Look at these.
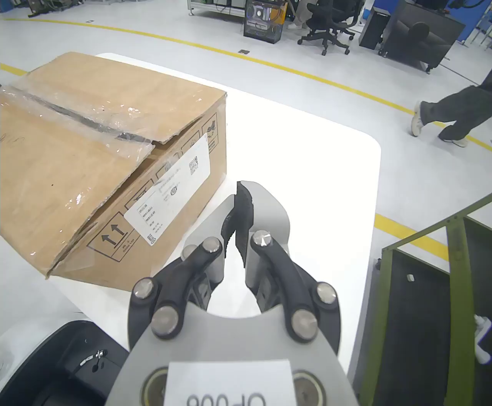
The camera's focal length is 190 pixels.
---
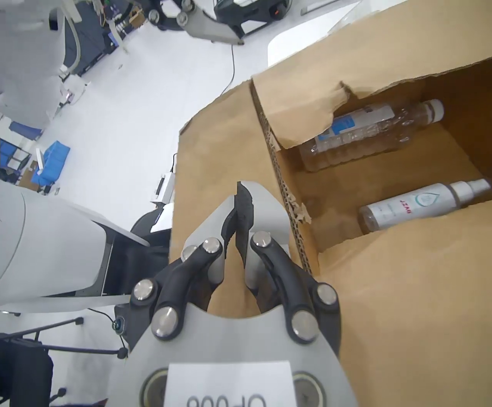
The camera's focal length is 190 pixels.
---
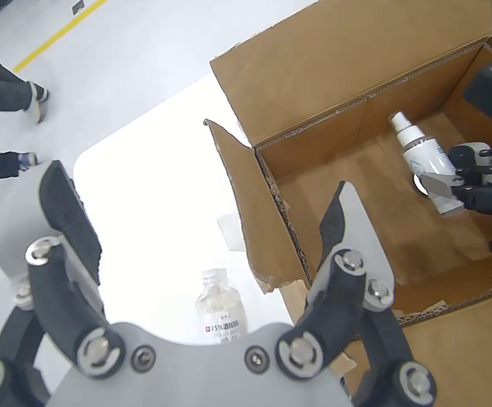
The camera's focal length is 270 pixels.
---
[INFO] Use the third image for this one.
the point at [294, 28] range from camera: 27cm
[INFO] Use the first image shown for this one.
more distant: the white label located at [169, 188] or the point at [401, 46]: The point at [401, 46]
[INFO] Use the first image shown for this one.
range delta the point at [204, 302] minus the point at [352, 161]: -32cm
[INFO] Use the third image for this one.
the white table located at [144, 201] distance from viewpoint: 55cm
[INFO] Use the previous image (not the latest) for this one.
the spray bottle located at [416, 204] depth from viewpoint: 20cm
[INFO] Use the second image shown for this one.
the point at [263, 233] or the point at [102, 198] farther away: The point at [102, 198]
